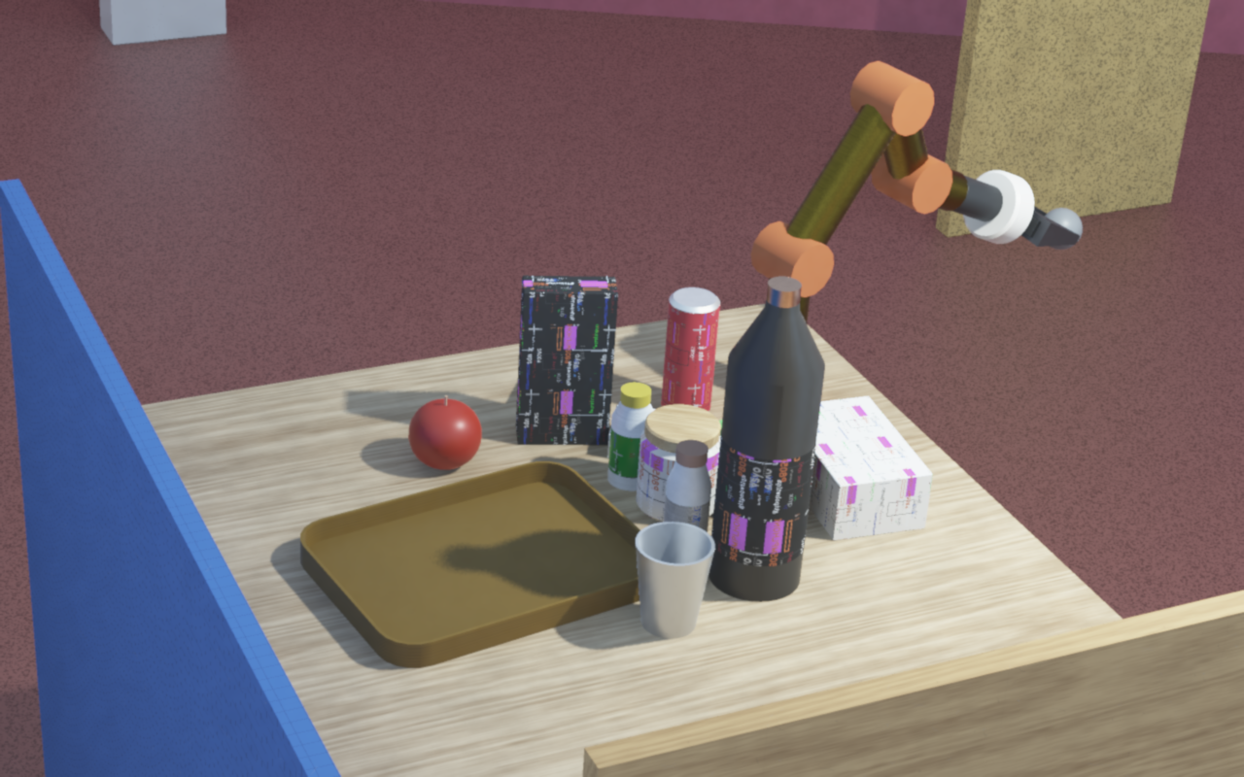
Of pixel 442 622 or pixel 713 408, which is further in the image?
pixel 713 408

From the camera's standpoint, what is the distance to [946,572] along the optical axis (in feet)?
7.343

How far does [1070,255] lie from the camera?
183.24 inches

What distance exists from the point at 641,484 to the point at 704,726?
3.051 feet

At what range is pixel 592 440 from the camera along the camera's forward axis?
2.402m

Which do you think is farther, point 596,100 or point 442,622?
point 596,100

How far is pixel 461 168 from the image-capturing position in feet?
15.898

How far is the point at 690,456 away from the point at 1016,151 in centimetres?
266.1

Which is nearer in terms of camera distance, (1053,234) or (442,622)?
(442,622)

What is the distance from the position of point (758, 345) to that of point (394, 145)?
116.67 inches

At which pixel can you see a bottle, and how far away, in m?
(767, 452), 2.096 m

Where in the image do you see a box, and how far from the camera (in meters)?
(566, 359), 2.352 meters

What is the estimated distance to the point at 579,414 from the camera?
238.5cm

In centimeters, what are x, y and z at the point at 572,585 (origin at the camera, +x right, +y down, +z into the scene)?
(-4.6, 18.4, 217.6)

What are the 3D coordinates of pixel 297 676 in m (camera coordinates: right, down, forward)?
(-0.283, 0.252, 2.034)

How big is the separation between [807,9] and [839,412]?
3.455 metres

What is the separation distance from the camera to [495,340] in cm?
420.2

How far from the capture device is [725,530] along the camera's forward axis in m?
2.156

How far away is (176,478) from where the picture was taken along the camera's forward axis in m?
1.805
